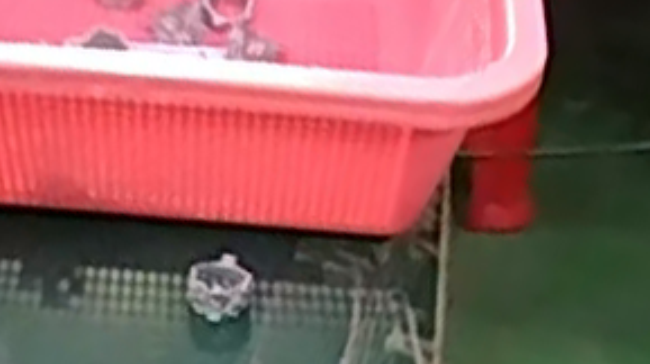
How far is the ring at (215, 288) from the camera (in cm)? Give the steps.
Endpoints: (220, 253), (220, 324)
Actual size ≈ 2.4 cm
Size in the image = 324 - 253 = 71 px
Focal length ≈ 1390 px
Depth = focal length * actual size / size in the image = 1390 * 2.4 / 71 = 47.0 cm
